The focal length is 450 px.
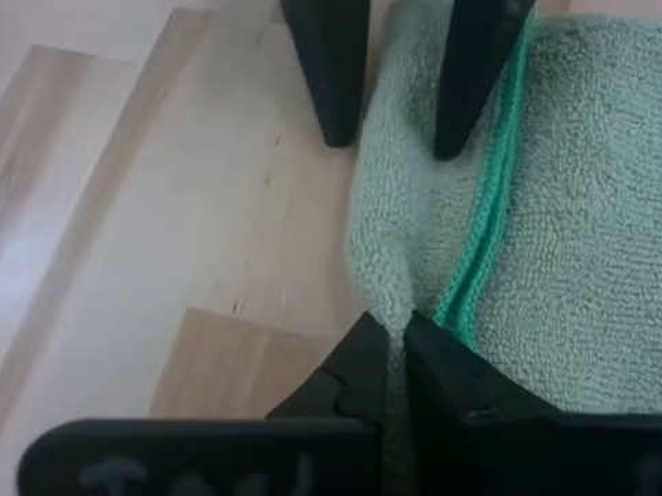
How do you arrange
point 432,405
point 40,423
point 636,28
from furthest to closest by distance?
point 636,28
point 40,423
point 432,405

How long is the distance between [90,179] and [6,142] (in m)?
0.032

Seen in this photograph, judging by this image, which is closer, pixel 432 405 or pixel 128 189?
pixel 432 405

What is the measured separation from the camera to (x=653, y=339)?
103 millimetres

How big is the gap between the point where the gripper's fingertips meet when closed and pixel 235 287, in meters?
0.040

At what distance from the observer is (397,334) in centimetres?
9.1

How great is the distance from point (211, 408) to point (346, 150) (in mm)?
77

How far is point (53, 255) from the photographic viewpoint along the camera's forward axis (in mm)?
124

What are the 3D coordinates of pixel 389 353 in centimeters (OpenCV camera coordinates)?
(1.2, 2.1, 8.7)

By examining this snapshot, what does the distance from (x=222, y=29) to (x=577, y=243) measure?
4.88 inches

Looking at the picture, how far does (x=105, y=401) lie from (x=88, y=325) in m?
0.020

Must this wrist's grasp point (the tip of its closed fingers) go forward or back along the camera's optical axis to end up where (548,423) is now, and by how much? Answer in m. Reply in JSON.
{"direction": "back", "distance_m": 0.070}

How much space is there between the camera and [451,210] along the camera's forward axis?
119mm

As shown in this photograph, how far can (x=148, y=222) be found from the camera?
0.409 feet

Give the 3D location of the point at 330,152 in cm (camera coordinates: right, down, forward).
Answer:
(0.0, -2.7, 12.7)

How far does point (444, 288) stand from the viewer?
0.354ft

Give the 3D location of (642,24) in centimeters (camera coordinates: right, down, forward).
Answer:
(9.3, -6.7, 13.1)

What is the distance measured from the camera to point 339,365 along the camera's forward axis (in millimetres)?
74

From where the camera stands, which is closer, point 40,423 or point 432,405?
point 432,405

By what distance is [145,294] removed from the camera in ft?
0.388

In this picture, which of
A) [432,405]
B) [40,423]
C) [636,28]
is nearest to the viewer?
[432,405]

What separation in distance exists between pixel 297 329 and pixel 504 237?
0.058 meters

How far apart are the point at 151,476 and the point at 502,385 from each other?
5.1cm

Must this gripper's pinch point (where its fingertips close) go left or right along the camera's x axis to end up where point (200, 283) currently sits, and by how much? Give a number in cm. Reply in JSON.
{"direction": "left", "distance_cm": 4.7}

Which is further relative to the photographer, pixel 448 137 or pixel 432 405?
pixel 448 137

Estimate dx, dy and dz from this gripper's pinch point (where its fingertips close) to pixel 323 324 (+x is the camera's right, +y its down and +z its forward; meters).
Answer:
(-0.015, 0.000, 0.004)

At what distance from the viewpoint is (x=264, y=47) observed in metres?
0.141
